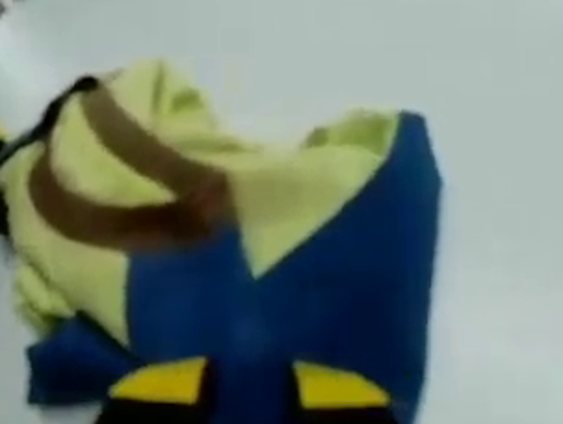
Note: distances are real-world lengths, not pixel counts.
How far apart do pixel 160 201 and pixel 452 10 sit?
250 millimetres

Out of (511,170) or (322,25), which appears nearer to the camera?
(511,170)

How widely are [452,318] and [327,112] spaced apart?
0.427 ft

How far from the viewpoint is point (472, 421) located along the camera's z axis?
107mm

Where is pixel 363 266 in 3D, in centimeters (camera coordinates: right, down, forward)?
(2.8, 1.9, 13.1)

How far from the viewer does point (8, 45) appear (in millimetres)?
627

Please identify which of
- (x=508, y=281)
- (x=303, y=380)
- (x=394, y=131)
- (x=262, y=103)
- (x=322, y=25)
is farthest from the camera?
(x=322, y=25)

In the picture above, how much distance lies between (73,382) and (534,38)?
0.329m

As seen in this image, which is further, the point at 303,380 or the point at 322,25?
the point at 322,25

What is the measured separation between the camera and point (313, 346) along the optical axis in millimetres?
123

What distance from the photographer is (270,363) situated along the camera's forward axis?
0.119 m

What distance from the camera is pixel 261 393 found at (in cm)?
11.7

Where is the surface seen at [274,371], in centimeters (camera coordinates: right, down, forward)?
(-0.1, 5.1, 11.9)

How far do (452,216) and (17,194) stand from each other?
0.207 meters

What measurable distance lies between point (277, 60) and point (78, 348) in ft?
0.717

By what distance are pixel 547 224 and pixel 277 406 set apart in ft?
0.420

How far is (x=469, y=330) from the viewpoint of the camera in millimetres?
126

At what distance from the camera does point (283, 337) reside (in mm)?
125

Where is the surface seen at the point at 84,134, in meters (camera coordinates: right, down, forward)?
(-0.090, -0.035, 0.160)

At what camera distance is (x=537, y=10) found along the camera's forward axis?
0.731 ft

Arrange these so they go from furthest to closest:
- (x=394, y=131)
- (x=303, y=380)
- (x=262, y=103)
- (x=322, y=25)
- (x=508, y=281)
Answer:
1. (x=322, y=25)
2. (x=262, y=103)
3. (x=394, y=131)
4. (x=508, y=281)
5. (x=303, y=380)

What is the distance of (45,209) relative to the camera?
152 millimetres

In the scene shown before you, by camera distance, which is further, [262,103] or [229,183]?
[262,103]
